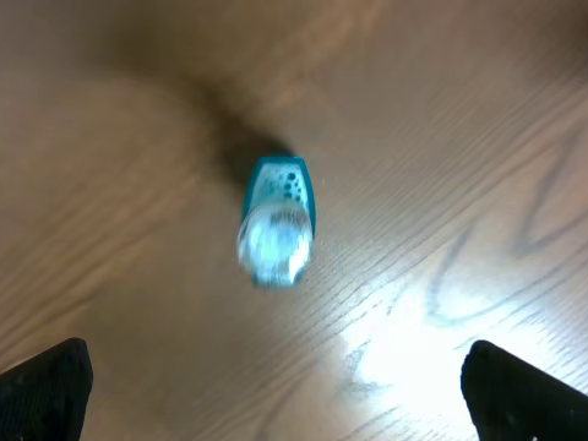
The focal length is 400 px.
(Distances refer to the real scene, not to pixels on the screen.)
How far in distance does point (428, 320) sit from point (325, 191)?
13.8 centimetres

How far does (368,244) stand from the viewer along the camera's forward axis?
324 mm

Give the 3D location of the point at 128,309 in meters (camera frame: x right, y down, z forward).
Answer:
(-0.143, 0.076, 0.333)

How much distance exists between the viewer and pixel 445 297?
1.090ft

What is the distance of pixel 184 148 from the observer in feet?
1.02

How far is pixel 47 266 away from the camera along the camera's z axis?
326 millimetres

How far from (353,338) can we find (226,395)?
0.404ft

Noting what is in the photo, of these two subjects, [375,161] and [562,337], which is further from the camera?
[562,337]

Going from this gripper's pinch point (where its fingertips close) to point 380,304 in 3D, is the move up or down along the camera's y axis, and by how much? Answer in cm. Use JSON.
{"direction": "down", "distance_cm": 3.6}

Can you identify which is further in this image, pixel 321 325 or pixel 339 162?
pixel 321 325

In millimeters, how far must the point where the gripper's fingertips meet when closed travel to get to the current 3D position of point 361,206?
236

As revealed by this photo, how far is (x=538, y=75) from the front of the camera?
0.993 ft

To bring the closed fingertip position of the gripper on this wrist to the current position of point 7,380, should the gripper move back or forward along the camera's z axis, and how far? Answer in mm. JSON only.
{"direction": "back", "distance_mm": 25}

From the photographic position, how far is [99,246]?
1.063 ft

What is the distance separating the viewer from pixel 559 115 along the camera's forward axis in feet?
1.01

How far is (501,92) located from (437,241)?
122 mm

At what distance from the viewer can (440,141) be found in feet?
1.02

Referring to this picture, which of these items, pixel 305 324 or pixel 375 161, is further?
pixel 305 324

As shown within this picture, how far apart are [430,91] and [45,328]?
37.5 centimetres

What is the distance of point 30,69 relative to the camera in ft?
0.98

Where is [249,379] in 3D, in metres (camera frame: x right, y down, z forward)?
(-0.039, 0.138, 0.345)

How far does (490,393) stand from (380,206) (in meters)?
0.24

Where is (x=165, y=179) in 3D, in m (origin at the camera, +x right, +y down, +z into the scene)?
(-0.103, -0.033, 0.314)

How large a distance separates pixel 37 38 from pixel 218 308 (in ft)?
0.84

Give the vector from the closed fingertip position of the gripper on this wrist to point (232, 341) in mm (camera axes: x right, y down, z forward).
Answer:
(-47, 70, 244)
